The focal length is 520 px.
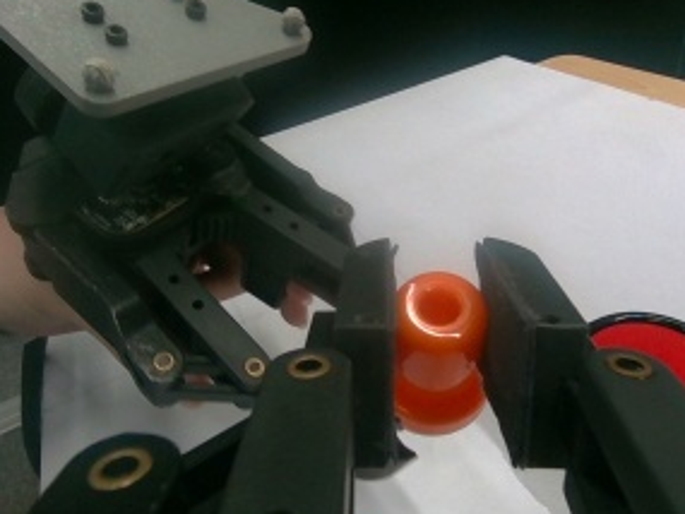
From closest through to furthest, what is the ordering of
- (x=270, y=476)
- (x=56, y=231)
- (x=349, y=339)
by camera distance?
(x=270, y=476) → (x=349, y=339) → (x=56, y=231)

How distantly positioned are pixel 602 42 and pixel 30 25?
133.1 cm

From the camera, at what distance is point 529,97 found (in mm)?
475

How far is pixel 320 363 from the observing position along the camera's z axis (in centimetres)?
7.2

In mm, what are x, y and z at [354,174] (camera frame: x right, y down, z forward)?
(11, -66, 419)

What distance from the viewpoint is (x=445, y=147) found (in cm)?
42.7

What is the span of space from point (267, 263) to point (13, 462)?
1231 millimetres

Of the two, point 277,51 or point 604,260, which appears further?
point 604,260

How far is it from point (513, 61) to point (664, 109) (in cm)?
19.3

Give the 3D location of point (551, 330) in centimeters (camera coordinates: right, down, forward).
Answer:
(3.0, 1.0, 7.1)

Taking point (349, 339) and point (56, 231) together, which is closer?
point (349, 339)

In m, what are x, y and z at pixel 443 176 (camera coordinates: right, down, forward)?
(0.077, -0.061, 0.390)

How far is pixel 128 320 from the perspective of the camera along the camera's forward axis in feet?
0.45

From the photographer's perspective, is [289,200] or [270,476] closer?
[270,476]

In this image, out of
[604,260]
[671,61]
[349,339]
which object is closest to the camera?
[349,339]

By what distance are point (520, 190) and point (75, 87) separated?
0.31 meters

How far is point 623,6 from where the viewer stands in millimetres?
1158

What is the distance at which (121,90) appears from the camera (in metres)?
0.10

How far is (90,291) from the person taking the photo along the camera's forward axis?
137 millimetres

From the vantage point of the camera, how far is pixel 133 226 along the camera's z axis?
145 millimetres

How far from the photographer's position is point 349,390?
0.215ft

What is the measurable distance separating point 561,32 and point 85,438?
45.39 inches

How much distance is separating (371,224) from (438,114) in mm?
182
